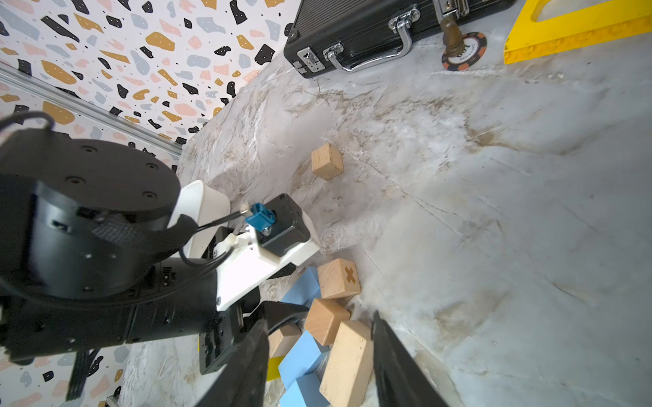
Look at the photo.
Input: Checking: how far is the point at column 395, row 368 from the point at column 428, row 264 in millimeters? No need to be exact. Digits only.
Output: 151
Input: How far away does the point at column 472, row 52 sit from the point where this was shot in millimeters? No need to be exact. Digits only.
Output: 228
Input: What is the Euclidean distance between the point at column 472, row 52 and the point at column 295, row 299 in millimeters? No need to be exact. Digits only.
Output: 309
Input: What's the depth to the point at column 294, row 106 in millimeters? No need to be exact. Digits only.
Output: 420
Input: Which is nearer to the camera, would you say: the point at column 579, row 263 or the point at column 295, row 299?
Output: point at column 579, row 263
